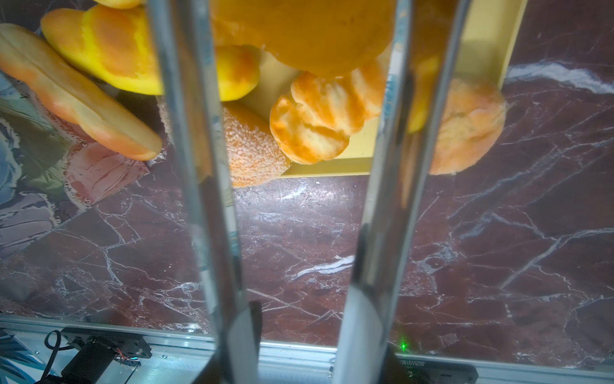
Question: From the camera's point of view, is point <472, 48> or the large orange bun @ <315, 30> farther away?
Answer: Point <472, 48>

Question: Quick one: point <355, 299> nearer the lens than point <321, 342>? (Y/N)
Answer: Y

Question: distance camera point <486, 360>
Measure in mm. Roughly is fine.
Answer: 329 mm

Question: How far is point <332, 123> from where the picture was taken? Measure in mm. Roughly is fine.
Answer: 147 mm

Question: How far from the camera would you say point <353, 149> is? Measure in mm. Roughly is fine.
Answer: 200 mm

Question: How far off is point <148, 195> from whoever took this picture? Measure in mm. Roughly is fine.
Answer: 264 mm

Question: If I drew a straight line from the large orange bun @ <315, 30> to point <332, 123>, how long would it be? Measure in mm. Roughly is fine.
Answer: 64 mm

